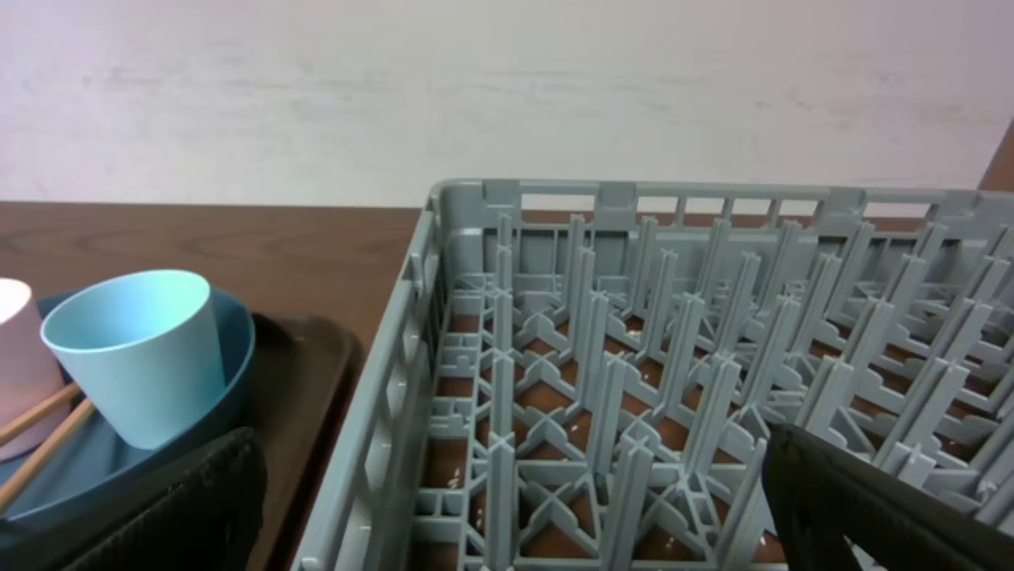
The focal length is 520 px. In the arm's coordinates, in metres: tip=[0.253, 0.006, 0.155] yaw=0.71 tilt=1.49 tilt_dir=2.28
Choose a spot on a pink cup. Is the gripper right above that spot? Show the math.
Pink cup: pixel (29, 370)
Where the gripper would land: below the picture
Gap right in the picture: about -0.256 m
Gap up in the picture: about 0.149 m
Picture right, in the arm's axes = (cos(yaw), sin(yaw)) = (cos(0.71), sin(0.71)) = (0.758, 0.652)
Picture up, in the arm's axes = (-sin(yaw), cos(yaw)) = (-0.652, 0.758)
Move = gap right * picture right + gap up * picture up = -0.256 * (0.758, 0.652) + 0.149 * (-0.652, 0.758) = (-0.291, -0.054) m
Goal = tip + move = (0.253, 0.006) + (-0.291, -0.054) = (-0.038, -0.048) m
Length of the move = sqrt((-0.291)^2 + (-0.054)^2) = 0.296 m
Lined up (within 0.02 m)? 0.296 >= 0.02, so no
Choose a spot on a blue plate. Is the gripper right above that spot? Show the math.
Blue plate: pixel (97, 460)
Where the gripper would land: below the picture
Gap right in the picture: about -0.231 m
Gap up in the picture: about 0.134 m
Picture right, in the arm's axes = (cos(yaw), sin(yaw)) = (cos(0.71), sin(0.71)) = (0.758, 0.652)
Picture up, in the arm's axes = (-sin(yaw), cos(yaw)) = (-0.652, 0.758)
Move = gap right * picture right + gap up * picture up = -0.231 * (0.758, 0.652) + 0.134 * (-0.652, 0.758) = (-0.262, -0.049) m
Goal = tip + move = (0.253, 0.006) + (-0.262, -0.049) = (-0.009, -0.043) m
Length of the move = sqrt((-0.262)^2 + (-0.049)^2) = 0.267 m
Lined up (within 0.02 m)? 0.267 >= 0.02, so no
